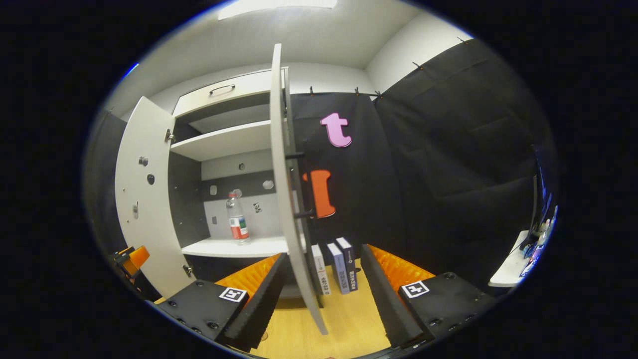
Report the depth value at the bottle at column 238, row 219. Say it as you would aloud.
five hundred twenty-four millimetres
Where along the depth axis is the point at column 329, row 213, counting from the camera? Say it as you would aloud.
nine hundred thirty-seven millimetres
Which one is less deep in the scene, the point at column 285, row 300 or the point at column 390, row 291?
the point at column 390, row 291
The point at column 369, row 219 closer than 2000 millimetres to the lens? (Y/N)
Y
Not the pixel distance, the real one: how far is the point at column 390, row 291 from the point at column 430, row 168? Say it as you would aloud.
nine hundred seventy-four millimetres
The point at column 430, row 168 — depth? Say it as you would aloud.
seven hundred ninety-one millimetres
